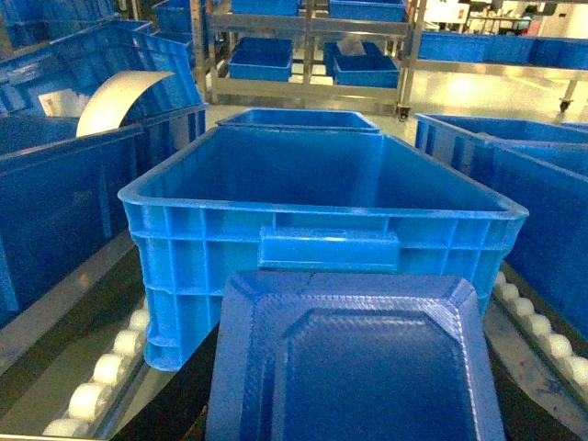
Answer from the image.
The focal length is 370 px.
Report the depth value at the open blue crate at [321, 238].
approx. 26.6 cm
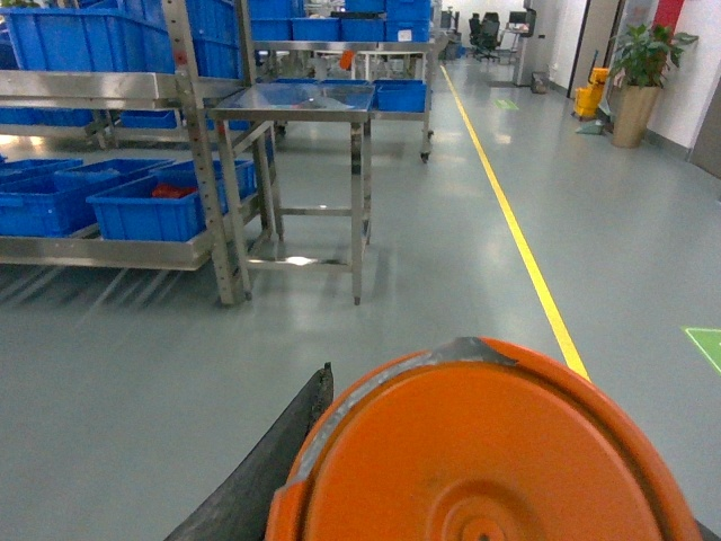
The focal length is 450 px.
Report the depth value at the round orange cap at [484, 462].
approx. 7.7 cm
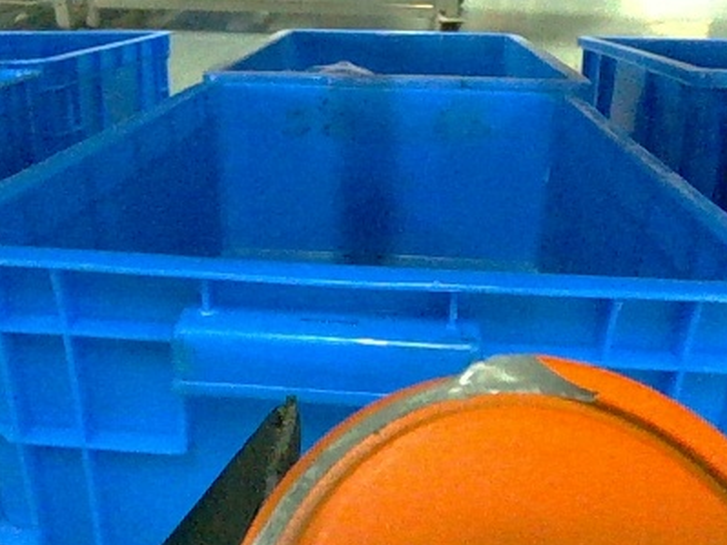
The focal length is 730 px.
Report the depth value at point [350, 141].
approx. 64.0 cm
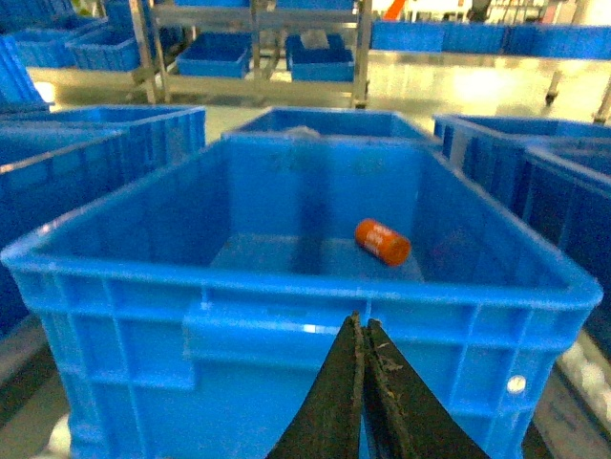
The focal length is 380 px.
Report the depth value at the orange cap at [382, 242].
approx. 54.5 cm
